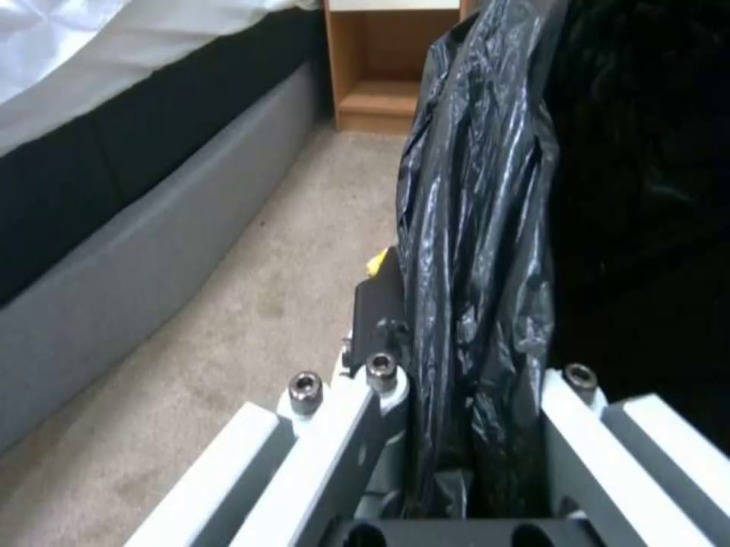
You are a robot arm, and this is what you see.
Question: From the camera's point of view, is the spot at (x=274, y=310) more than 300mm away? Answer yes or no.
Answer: yes

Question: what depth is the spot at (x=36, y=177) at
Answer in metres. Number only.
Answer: 0.476

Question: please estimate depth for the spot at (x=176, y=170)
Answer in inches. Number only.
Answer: 26.7

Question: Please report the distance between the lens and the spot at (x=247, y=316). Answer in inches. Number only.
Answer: 26.5

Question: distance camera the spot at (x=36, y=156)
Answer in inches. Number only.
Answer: 18.5

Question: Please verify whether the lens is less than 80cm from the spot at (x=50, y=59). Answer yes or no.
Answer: yes

